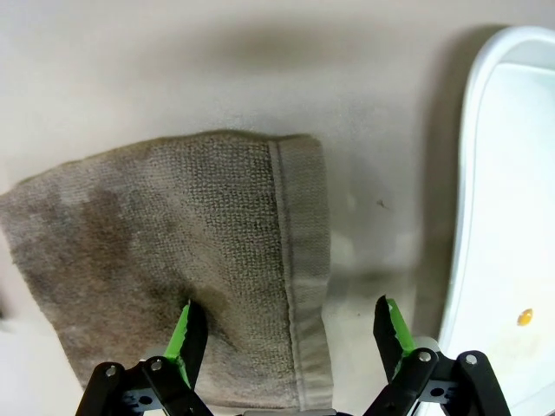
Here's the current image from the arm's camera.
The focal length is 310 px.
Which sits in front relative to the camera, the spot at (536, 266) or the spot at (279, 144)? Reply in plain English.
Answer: Between the spot at (536, 266) and the spot at (279, 144), the one that comes first in depth is the spot at (279, 144).
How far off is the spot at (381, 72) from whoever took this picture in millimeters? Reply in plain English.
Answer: From the viewpoint of this photo, the spot at (381, 72) is 116 millimeters away.
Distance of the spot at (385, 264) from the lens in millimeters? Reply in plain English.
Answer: The distance from the camera to the spot at (385, 264) is 149 millimeters.
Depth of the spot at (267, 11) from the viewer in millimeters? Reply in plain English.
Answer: From the viewpoint of this photo, the spot at (267, 11) is 106 millimeters away.
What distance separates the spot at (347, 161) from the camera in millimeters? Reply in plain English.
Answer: The spot at (347, 161) lies at roughly 130 millimeters from the camera.
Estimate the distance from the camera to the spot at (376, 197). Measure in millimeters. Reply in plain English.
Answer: The z-distance from the camera to the spot at (376, 197) is 136 millimeters.
